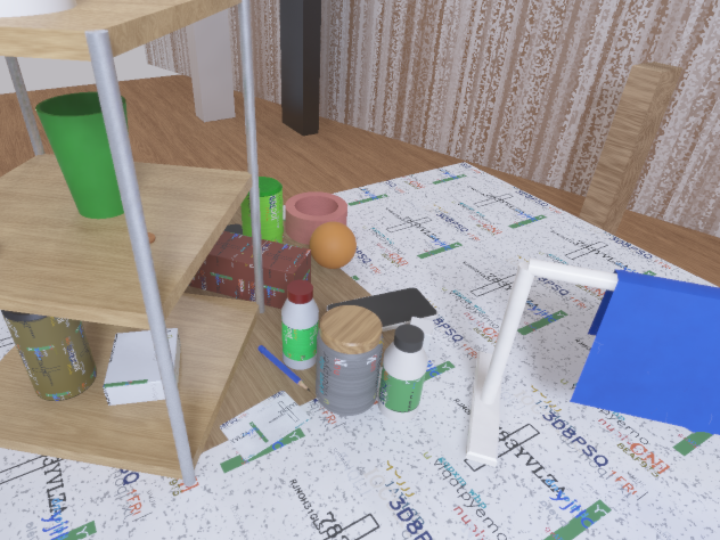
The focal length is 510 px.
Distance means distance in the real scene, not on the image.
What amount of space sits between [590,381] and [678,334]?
87 mm

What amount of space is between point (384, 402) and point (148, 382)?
0.843 feet

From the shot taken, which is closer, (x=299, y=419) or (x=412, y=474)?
(x=412, y=474)

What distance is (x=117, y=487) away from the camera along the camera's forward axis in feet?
1.551

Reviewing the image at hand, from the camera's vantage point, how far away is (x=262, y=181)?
0.775m

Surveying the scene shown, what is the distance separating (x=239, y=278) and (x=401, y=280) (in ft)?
0.820

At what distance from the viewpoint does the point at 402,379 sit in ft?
1.746

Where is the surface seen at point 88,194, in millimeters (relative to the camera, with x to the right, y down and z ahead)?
(-257, -72, 459)

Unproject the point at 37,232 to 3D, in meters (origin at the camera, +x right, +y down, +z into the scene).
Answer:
(-0.302, -0.035, 0.450)

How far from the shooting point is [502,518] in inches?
19.14

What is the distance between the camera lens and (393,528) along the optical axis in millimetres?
468

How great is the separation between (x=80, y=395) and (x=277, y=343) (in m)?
0.238

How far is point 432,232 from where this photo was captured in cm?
92.4

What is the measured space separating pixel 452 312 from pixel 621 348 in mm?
267

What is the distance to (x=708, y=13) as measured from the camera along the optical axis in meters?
2.294

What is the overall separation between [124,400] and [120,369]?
0.111ft

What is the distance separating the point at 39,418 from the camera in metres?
0.510

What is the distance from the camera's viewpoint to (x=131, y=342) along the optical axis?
0.573 m

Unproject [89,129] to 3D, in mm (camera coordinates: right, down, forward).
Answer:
(-235, -123, 422)
